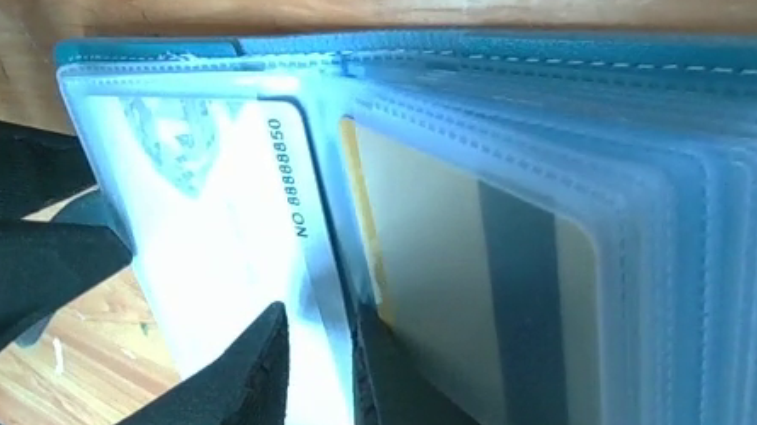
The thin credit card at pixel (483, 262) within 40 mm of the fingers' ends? nope
